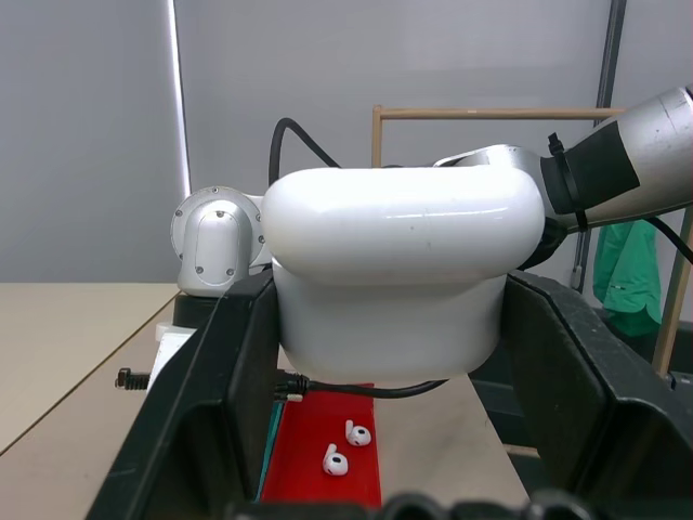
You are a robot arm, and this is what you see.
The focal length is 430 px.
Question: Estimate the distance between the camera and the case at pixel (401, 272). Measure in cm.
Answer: 7.7 centimetres

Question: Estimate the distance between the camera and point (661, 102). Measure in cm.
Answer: 24.0 centimetres

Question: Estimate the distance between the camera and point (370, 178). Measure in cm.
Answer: 7.8 centimetres

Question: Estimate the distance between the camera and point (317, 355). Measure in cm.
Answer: 9.4 centimetres

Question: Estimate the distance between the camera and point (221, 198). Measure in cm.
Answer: 26.9 centimetres

